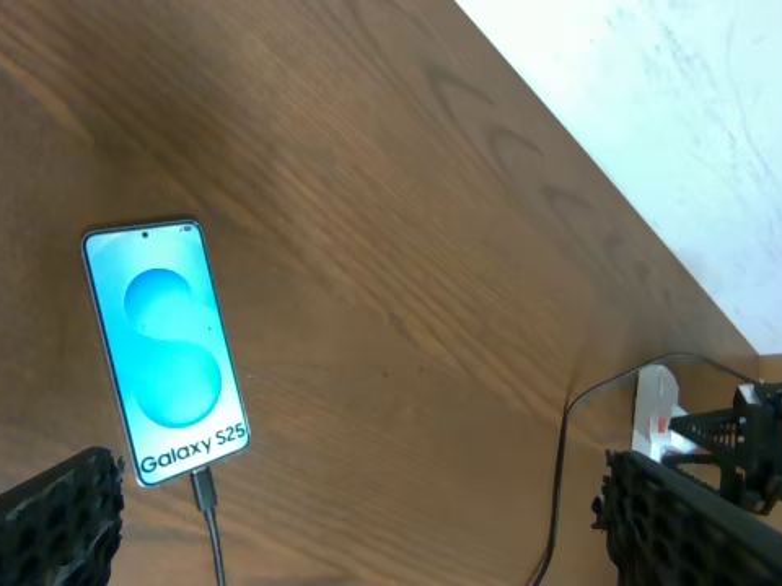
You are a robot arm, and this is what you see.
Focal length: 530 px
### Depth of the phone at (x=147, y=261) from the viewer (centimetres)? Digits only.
30.6

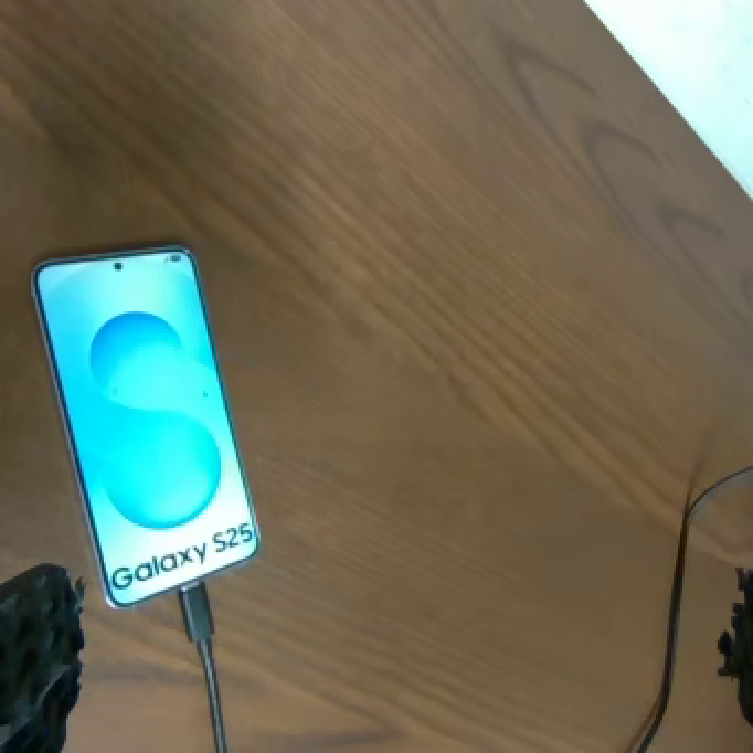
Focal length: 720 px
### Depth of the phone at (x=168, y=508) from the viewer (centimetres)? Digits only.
30.9

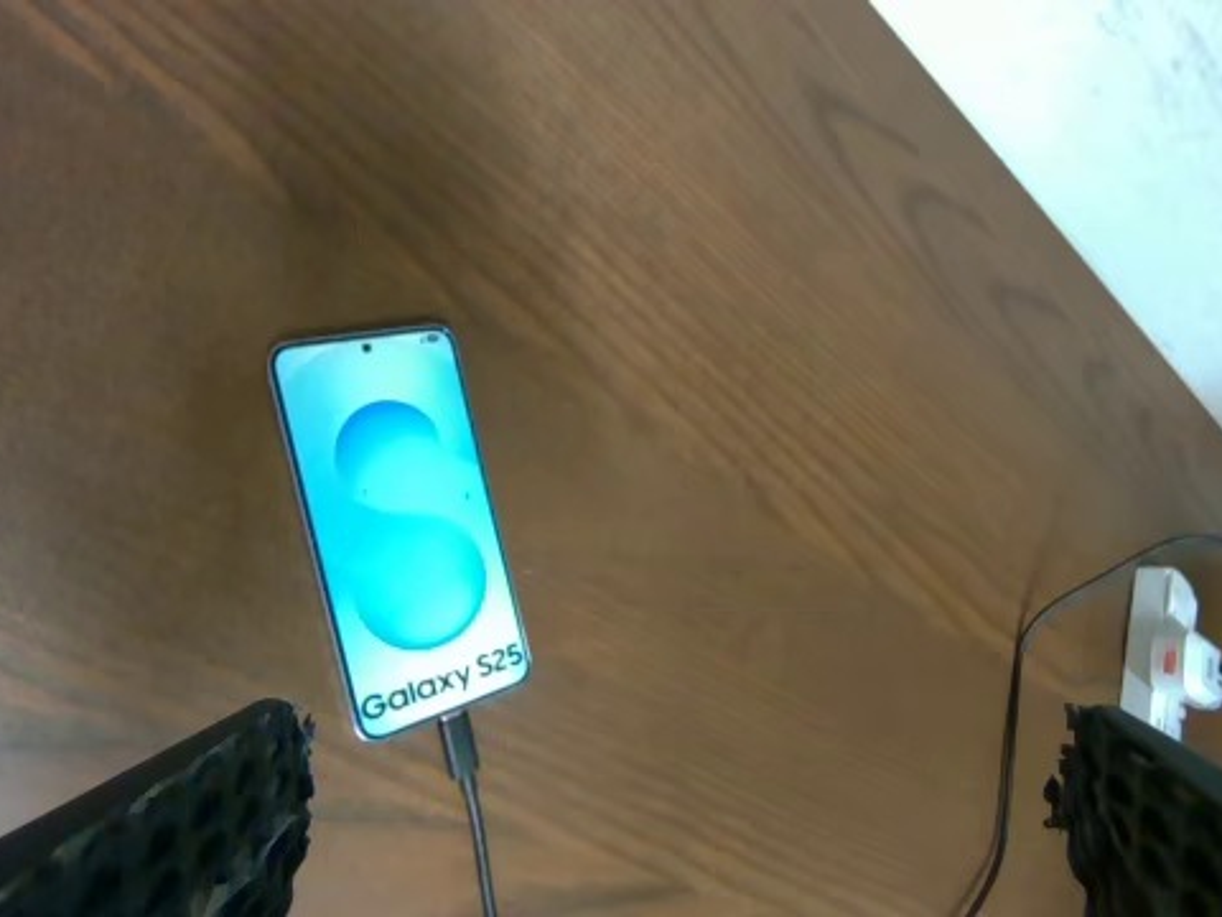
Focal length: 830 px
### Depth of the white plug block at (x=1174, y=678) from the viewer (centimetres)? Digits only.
60.1

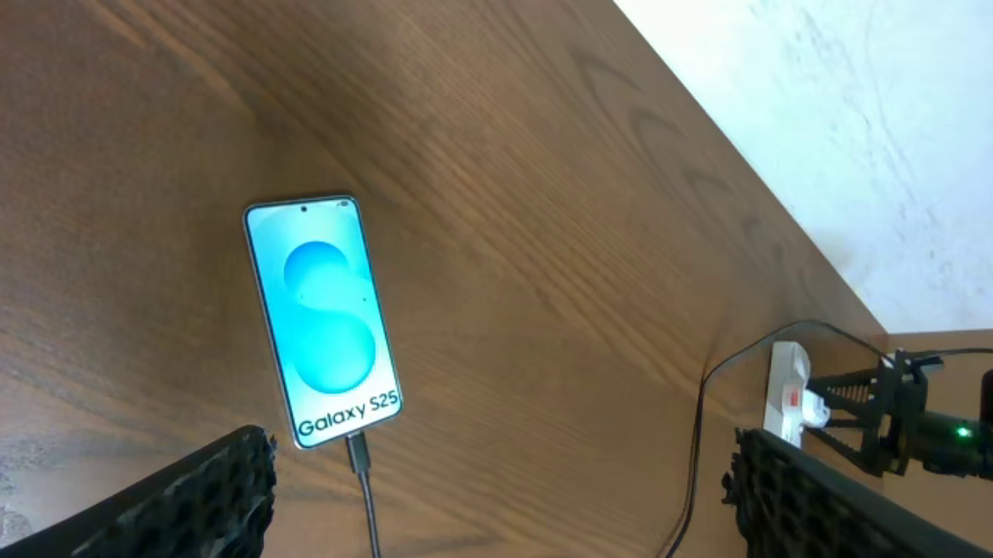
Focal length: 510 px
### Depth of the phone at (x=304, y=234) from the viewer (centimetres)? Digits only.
30.4

